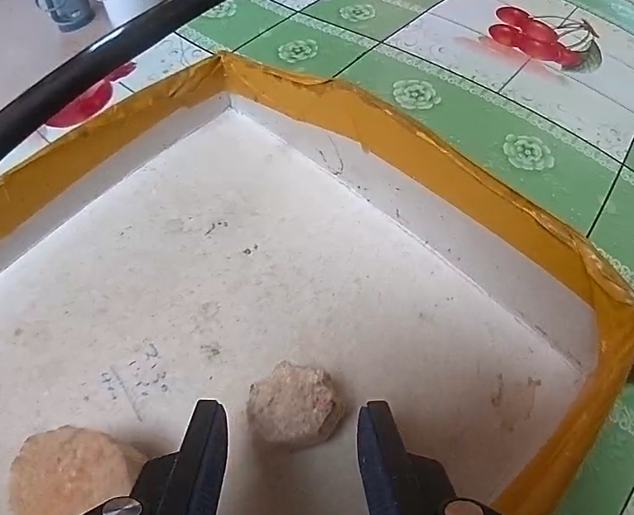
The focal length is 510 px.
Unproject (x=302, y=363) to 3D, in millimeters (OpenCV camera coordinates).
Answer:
(-4, 32, 153)

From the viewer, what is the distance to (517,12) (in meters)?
0.27

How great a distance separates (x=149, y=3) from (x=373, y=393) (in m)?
1.82

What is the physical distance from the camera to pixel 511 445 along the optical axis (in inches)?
5.28

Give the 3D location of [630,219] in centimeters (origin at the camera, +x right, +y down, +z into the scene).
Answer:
(12.8, -1.7, 18.0)

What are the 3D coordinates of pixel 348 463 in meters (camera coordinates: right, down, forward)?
(0.009, 0.058, 0.135)

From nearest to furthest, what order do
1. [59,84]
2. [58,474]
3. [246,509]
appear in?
[58,474] → [246,509] → [59,84]

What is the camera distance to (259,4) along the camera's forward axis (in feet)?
0.91

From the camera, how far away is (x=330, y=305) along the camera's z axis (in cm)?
16.3

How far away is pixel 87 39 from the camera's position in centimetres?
167.6

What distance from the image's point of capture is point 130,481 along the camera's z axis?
0.360 feet

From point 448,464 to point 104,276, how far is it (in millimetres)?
132

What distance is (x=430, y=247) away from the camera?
6.73 inches

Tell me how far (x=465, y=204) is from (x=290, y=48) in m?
0.15

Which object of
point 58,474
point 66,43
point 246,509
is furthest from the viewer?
point 66,43

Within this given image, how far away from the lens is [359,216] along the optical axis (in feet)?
0.60

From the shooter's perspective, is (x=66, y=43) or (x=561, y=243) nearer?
(x=561, y=243)

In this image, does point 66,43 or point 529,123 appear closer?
point 529,123

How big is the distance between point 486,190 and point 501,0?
0.705 ft

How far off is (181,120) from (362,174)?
0.08 m

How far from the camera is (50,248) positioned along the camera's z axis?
0.591ft

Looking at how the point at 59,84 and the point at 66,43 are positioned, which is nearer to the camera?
the point at 59,84

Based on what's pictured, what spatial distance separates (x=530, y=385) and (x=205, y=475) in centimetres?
10.3
